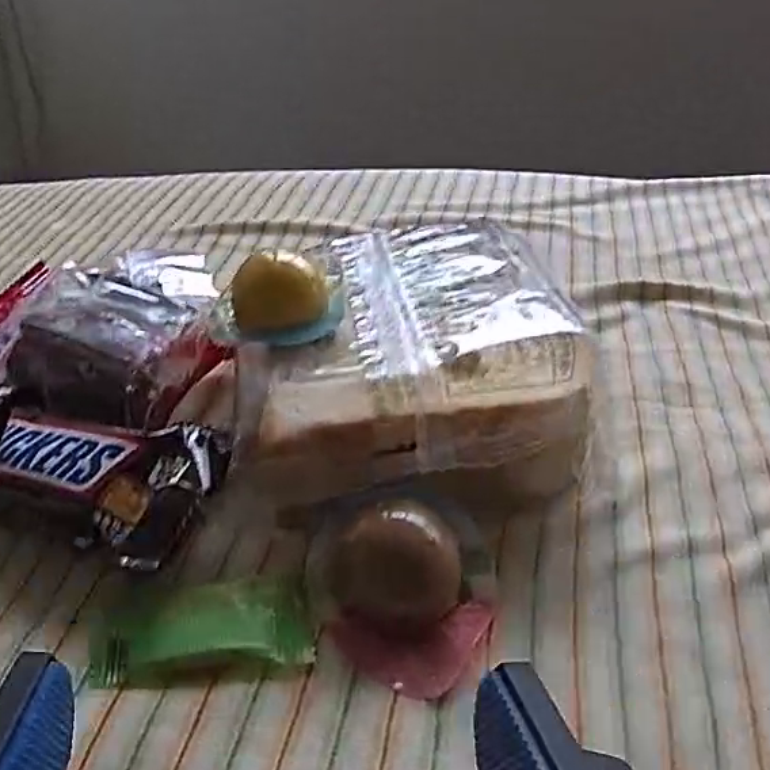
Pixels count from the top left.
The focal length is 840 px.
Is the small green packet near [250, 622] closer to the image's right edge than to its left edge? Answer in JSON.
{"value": "no"}

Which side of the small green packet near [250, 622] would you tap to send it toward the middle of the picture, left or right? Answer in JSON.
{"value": "left"}

